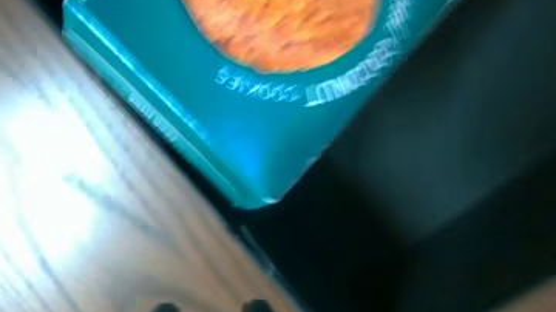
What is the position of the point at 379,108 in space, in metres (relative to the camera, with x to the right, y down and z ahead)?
(0.047, -0.022, 0.246)

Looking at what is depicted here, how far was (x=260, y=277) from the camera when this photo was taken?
26.8 cm

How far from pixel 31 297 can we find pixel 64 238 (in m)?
0.045

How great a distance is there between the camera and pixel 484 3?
23.4 centimetres

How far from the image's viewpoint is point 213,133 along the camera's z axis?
142 millimetres

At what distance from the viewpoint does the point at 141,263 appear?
0.268 metres

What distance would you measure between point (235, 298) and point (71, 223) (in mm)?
99

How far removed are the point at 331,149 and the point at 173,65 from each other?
125 millimetres

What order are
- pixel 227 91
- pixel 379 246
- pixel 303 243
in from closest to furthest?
pixel 227 91, pixel 303 243, pixel 379 246

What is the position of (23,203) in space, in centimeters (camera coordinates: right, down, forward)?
(-14.1, 2.6, 26.2)

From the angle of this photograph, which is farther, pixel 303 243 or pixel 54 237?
pixel 54 237

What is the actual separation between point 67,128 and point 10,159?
0.039m

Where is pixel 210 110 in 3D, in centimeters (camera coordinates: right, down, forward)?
(-1.9, -1.3, 14.2)

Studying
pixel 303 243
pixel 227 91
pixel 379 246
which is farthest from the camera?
pixel 379 246

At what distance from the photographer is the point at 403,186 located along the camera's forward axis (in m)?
0.254

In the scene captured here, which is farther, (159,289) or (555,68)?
(159,289)

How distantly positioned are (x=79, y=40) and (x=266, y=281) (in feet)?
0.549

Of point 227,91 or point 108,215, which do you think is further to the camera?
point 108,215

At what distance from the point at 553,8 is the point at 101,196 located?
0.759 ft

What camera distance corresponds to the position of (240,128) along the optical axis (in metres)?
0.144

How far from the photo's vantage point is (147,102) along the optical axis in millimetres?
145

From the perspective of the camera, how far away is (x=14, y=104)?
0.250 m

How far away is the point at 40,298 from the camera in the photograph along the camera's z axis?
276 mm
